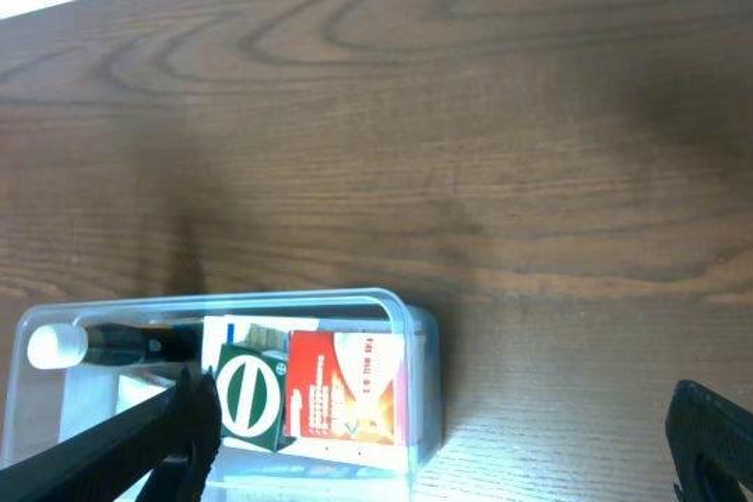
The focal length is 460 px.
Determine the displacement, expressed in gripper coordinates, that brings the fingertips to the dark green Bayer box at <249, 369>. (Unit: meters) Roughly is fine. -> left: 0.14 m / down: 0.14 m / forward: 0.18 m
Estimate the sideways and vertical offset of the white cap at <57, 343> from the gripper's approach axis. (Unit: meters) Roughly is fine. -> left: 0.26 m / down: 0.11 m
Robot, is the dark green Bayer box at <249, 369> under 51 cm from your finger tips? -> yes
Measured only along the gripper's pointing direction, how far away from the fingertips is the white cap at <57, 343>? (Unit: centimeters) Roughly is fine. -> 17 cm
